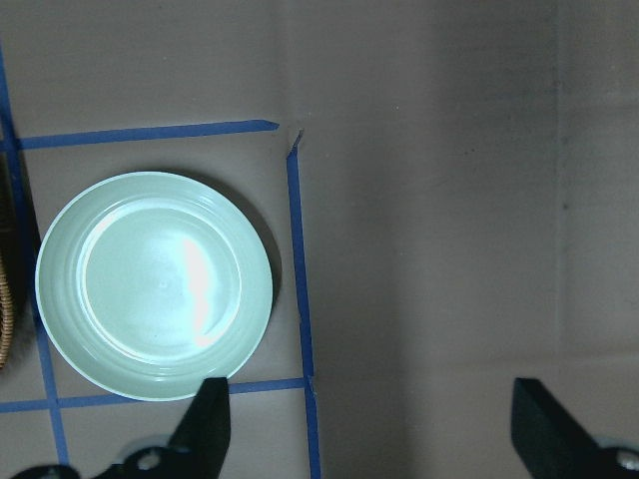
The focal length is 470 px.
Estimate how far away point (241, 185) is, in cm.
41.2
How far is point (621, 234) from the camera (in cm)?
43.4
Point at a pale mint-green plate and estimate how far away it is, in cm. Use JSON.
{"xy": [154, 286], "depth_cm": 41.8}
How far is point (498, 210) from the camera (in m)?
0.425
